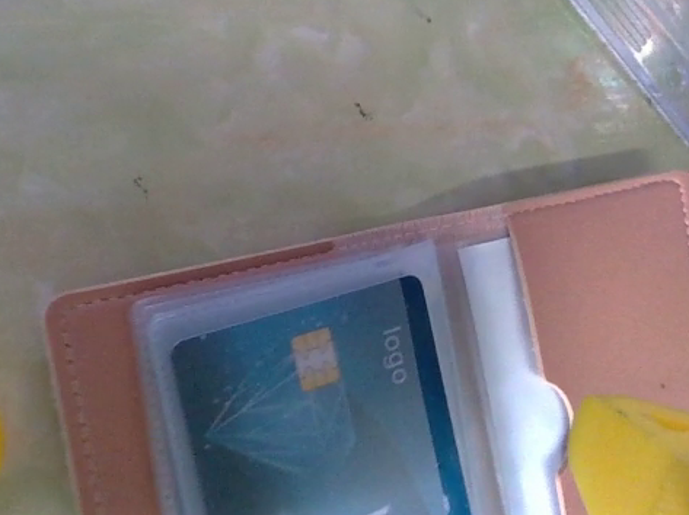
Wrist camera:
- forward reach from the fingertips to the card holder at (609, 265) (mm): 58
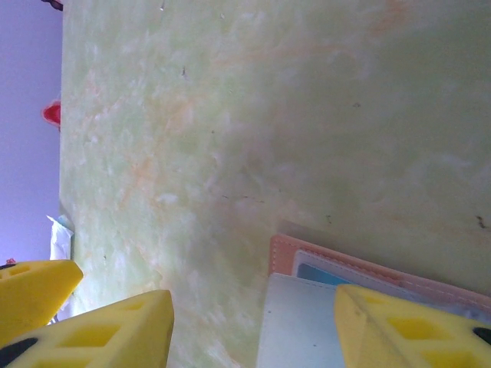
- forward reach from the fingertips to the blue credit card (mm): 36
